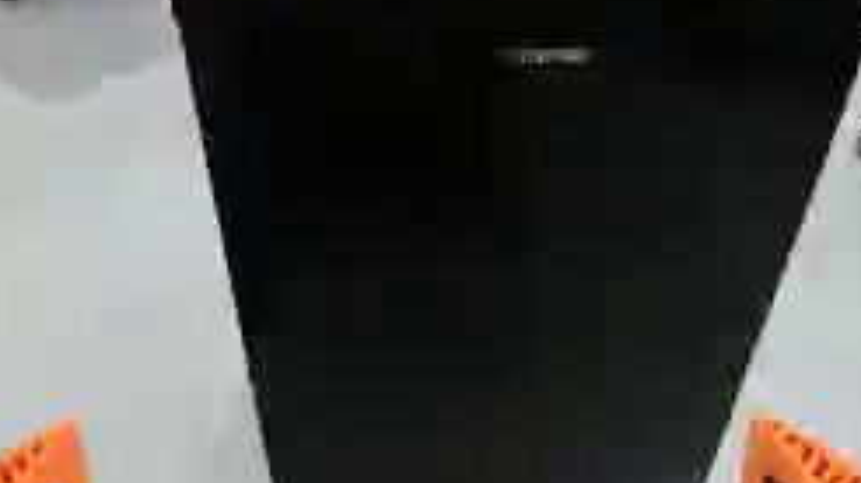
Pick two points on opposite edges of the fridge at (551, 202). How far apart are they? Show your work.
Real span ~ 45.2 cm
Edge pixels: (214, 206), (809, 199)
Span in the image = sqrt((809 - 214)**2 + (206 - 199)**2) = 595 px
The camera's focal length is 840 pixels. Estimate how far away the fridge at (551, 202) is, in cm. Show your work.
Distance from the camera = focal length * real span / span in the image = 840 * 45.2 / 595 = 63.8 cm
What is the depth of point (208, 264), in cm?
152.4
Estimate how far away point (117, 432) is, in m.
1.226
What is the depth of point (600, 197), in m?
0.631
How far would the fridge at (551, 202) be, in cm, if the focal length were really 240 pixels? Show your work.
Distance from the camera = focal length * real span / span in the image = 240 * 45.2 / 595 = 18.2 cm
